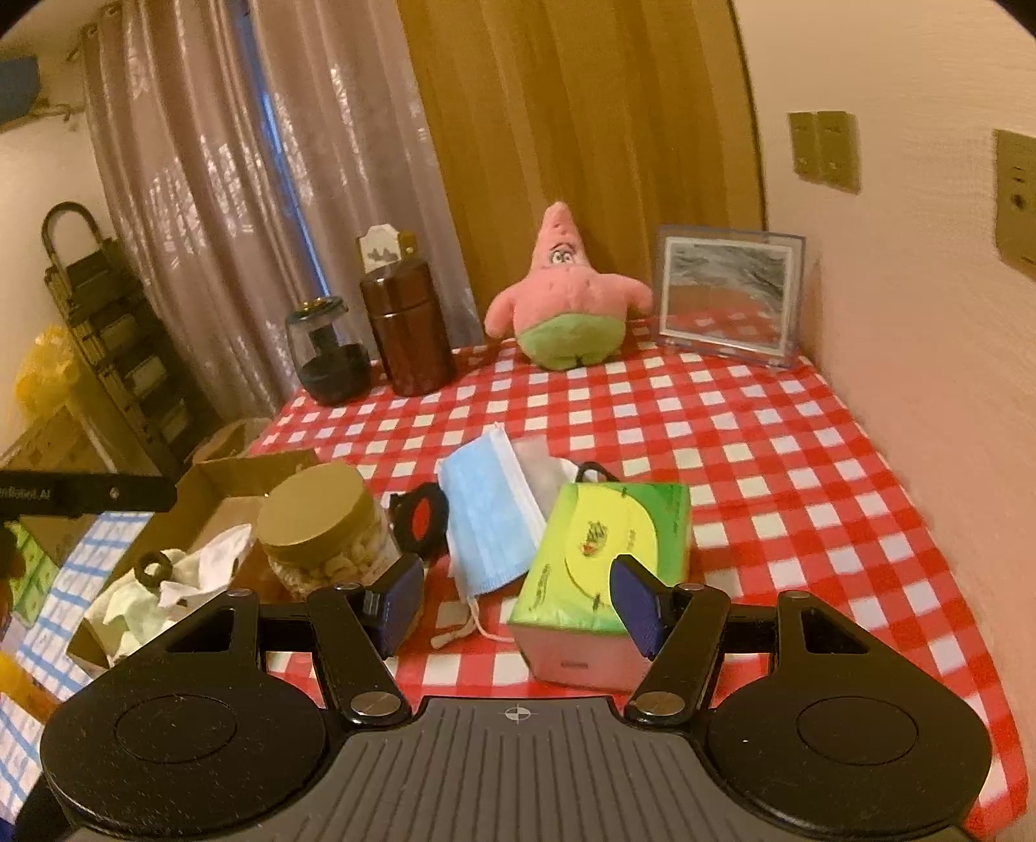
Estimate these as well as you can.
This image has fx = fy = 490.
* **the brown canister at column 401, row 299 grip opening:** 105 mm.
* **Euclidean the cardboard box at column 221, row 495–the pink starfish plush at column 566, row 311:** 540 mm.
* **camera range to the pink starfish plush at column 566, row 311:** 617 mm.
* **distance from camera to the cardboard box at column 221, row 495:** 586 mm.
